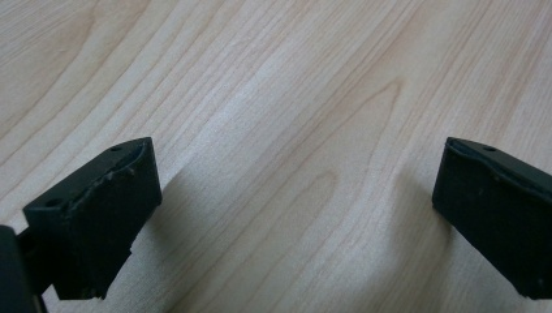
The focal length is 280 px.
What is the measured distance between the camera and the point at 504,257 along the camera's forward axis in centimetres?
6.5

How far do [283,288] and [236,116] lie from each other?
6.2 cm

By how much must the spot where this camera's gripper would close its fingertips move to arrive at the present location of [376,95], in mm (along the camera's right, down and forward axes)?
(35, -20, 4)

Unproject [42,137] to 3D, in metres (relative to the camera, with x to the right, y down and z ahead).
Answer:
(-0.087, -0.007, 0.104)

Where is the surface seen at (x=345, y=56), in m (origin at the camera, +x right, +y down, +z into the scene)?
(0.029, -0.042, 0.119)

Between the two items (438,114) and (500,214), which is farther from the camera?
(438,114)

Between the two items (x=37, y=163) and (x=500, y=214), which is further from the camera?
(x=37, y=163)

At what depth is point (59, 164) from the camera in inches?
3.95

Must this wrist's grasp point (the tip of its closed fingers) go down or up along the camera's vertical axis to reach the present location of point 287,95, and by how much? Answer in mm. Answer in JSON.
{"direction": "up", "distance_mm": 19}

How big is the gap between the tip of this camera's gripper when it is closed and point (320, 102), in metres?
0.02

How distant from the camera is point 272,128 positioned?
0.11 m

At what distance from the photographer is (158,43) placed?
0.12 m

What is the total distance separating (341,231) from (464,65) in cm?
8.9

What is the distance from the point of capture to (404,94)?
11.3 cm

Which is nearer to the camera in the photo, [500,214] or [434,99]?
[500,214]

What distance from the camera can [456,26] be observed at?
0.415ft

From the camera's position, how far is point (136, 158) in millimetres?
74

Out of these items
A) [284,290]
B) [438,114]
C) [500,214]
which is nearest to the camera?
[500,214]

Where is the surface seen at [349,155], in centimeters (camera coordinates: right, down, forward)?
(2.7, 0.0, 10.2)

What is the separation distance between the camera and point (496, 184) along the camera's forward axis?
65mm

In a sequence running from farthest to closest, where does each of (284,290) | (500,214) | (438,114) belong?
(438,114) → (284,290) → (500,214)

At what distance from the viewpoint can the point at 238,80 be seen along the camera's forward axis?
0.376 ft

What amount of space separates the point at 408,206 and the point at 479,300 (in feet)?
0.11

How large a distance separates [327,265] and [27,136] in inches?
4.63

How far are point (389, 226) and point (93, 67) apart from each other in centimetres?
13.1

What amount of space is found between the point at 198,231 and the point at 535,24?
16.9 cm

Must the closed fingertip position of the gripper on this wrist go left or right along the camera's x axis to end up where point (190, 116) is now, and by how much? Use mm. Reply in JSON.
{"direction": "left", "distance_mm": 37}
